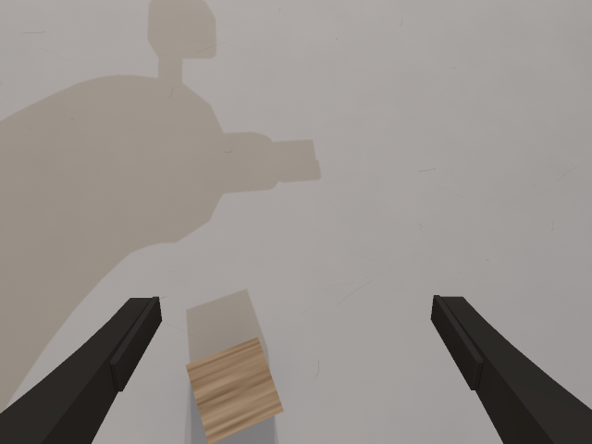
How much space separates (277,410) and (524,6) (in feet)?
1.396

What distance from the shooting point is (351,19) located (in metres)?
0.342

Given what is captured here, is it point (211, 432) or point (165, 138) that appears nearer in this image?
point (211, 432)

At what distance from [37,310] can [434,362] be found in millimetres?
231

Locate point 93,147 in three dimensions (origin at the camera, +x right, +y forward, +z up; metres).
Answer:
(-0.129, 0.259, 0.048)

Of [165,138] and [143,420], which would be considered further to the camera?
[165,138]

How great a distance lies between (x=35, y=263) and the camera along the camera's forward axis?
8.99 inches

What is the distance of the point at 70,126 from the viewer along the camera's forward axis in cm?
26.2

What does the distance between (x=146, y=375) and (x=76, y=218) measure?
101 millimetres

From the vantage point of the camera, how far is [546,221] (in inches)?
11.92

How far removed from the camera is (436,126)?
1.039 ft

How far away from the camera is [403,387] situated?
0.789ft

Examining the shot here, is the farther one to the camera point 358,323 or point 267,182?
point 267,182

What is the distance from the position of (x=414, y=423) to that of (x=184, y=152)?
0.721 feet

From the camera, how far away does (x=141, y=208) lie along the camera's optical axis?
0.251m

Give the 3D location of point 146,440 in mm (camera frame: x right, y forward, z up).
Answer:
(-77, 207, -112)

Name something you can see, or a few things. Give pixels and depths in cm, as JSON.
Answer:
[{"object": "block", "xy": [233, 389], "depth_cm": 19.0}]

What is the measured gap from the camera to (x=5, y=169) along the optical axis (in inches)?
9.61
